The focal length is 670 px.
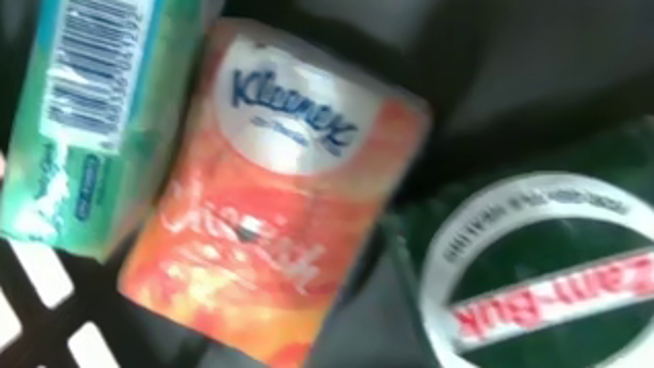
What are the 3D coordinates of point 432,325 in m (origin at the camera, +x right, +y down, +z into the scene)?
(0.024, 0.033, 0.155)

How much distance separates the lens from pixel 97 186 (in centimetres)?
13.2

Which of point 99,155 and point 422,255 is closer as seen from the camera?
point 99,155

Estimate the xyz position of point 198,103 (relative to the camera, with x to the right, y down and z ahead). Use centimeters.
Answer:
(-2.9, -1.8, 14.9)

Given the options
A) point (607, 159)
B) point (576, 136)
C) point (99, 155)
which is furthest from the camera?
point (576, 136)

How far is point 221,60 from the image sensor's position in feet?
0.48

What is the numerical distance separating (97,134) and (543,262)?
99mm

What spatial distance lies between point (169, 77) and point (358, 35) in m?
0.06

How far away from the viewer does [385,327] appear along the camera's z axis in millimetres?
192

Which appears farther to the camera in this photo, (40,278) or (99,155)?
(40,278)

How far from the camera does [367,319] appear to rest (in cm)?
19.2

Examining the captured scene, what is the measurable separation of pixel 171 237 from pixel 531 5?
10.1cm

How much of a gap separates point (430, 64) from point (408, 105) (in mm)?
27

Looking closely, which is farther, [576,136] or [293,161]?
[576,136]

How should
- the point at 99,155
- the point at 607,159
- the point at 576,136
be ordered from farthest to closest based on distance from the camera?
1. the point at 576,136
2. the point at 607,159
3. the point at 99,155

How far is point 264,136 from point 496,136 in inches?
2.45

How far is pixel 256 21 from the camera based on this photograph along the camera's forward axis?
6.11 inches

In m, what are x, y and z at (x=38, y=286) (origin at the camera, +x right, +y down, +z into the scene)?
(-0.075, 0.027, 0.166)

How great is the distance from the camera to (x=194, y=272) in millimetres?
158

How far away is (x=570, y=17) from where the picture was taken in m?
0.17

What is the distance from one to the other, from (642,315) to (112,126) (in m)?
0.12

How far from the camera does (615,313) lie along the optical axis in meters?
0.15

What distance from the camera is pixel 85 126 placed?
128 mm
